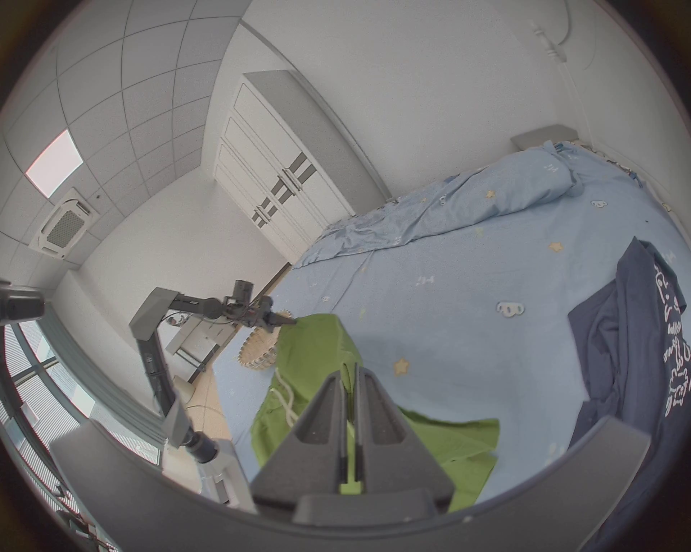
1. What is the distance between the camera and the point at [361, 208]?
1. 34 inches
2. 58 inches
2
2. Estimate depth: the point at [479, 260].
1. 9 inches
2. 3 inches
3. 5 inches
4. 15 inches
4
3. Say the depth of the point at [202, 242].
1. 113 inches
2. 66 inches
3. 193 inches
1
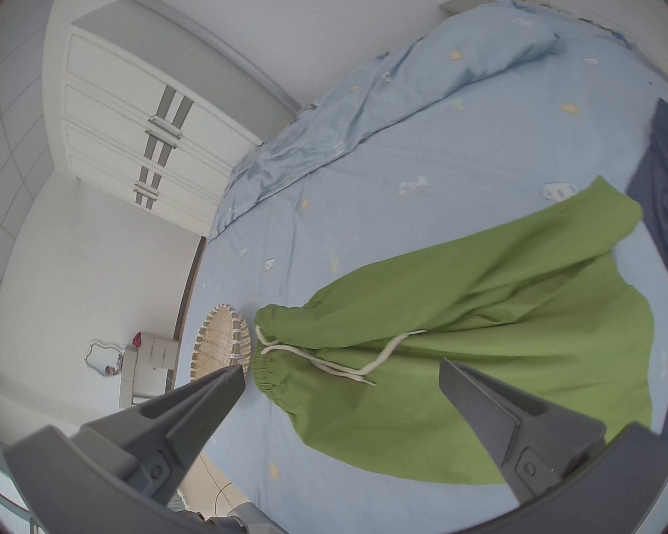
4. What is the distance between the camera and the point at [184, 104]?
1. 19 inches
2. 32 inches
2
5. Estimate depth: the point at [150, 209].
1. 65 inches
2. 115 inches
1
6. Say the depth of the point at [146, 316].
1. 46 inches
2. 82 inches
2
